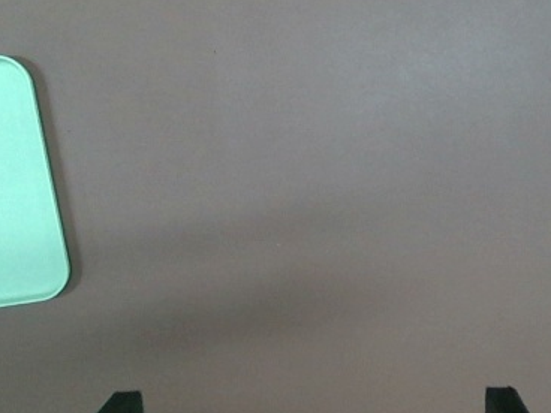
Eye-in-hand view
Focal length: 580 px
how far away is the surface at x=216, y=53 from the camera in this shot
Answer:
The camera is 621 millimetres from the surface at x=216, y=53.
Judging from the image, how far is the surface at x=481, y=14 from the surface at x=300, y=211?
Answer:
Around 285 millimetres.
depth from camera for the surface at x=211, y=124
Answer:
Depth: 632 millimetres.
Work out how far the surface at x=216, y=53 is from the surface at x=367, y=237.
Answer:
Close to 254 millimetres.
Length of the straight line joining the surface at x=484, y=265 and the surface at x=211, y=124?
Answer:
I get 333 millimetres.
Along the viewing direction, how far away is the surface at x=481, y=14?
Answer:
579 millimetres from the camera.
Distance of the surface at x=300, y=211 from the lens?
Answer:
I'd estimate 632 millimetres.
Distance of the surface at x=367, y=237 from the lens?
Answer:
That's 627 millimetres.
